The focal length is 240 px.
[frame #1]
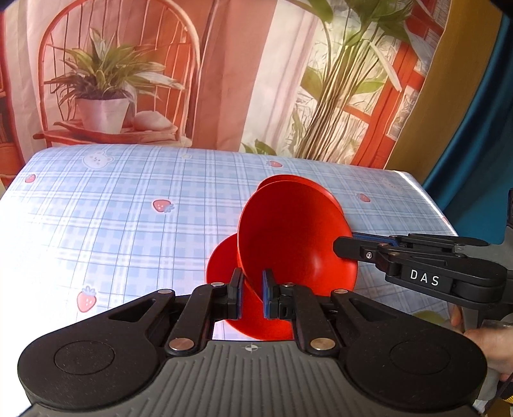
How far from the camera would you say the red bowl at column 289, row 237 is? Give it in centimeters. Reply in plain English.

Depth: 21.1 centimetres.

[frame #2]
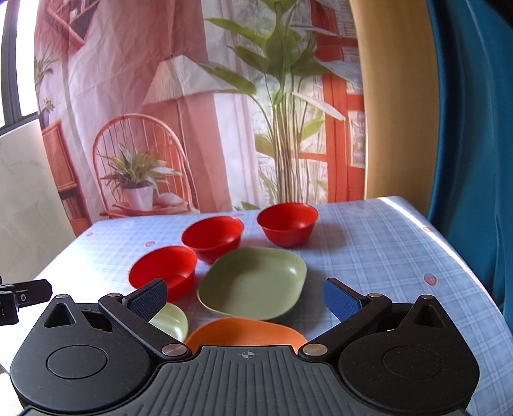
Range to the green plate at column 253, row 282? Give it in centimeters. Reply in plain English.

Close to 36.1 centimetres.

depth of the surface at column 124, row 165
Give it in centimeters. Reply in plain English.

I'd estimate 72.6 centimetres.

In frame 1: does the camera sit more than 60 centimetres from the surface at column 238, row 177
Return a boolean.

False

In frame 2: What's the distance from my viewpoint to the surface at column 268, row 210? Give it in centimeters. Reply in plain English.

About 48.6 centimetres.

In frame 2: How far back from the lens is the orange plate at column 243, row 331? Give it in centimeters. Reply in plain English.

About 24.9 centimetres.

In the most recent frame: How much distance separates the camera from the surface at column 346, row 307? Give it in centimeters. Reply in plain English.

Roughly 9.8 centimetres from the viewpoint.

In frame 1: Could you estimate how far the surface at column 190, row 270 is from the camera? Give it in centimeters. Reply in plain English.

The surface at column 190, row 270 sits about 23.6 centimetres away.

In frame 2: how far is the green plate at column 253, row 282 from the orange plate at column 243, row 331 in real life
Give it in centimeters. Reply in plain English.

Close to 11.6 centimetres.

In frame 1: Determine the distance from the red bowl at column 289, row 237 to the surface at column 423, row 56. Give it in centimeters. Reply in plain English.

approx 52.5 centimetres

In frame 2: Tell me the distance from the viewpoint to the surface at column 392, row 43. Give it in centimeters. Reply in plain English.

Depth: 41.8 centimetres.

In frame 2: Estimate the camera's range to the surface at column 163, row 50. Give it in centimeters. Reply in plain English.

The surface at column 163, row 50 sits about 51.8 centimetres away.

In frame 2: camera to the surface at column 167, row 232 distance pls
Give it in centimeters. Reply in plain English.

It's roughly 56.8 centimetres from the lens.

